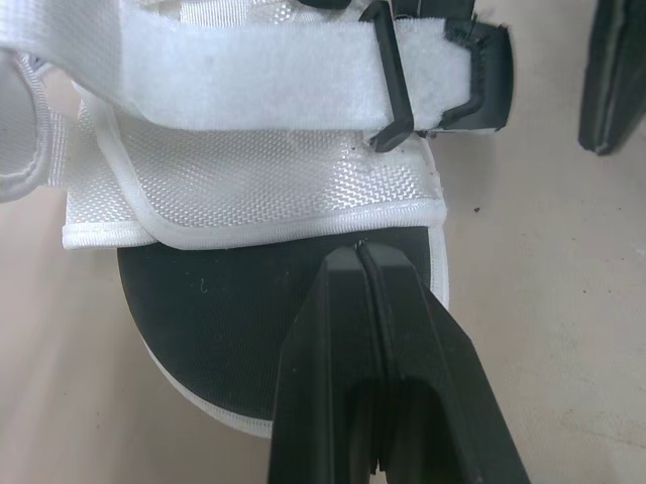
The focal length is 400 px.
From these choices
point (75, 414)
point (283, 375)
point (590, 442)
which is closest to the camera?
point (283, 375)

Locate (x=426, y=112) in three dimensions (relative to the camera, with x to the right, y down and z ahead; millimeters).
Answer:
(25, -31, 96)

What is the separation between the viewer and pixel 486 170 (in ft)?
0.382

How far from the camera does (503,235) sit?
0.110 metres

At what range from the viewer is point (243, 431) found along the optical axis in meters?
0.092

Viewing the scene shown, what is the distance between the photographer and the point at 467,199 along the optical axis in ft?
0.372

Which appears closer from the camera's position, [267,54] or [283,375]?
[283,375]

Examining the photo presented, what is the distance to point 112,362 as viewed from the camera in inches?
4.73

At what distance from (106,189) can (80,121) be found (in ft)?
0.076

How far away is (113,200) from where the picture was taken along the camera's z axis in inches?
4.64

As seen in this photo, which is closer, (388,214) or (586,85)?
(586,85)

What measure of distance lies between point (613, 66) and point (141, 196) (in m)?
0.112

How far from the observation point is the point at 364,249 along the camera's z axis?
8.5cm

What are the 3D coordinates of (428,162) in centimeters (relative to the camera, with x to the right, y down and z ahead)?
(2.9, -2.2, 11.1)

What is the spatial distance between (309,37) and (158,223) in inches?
2.52

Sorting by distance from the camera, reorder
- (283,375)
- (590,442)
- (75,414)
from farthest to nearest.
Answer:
(75,414), (590,442), (283,375)

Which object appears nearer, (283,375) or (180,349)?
(283,375)

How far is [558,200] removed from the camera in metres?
0.112

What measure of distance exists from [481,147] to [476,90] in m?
0.028

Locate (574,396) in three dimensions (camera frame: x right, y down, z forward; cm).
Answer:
(5.9, 3.7, 9.3)

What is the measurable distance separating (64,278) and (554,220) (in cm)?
16.5

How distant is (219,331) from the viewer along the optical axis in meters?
0.106

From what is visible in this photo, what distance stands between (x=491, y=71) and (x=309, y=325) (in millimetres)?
76
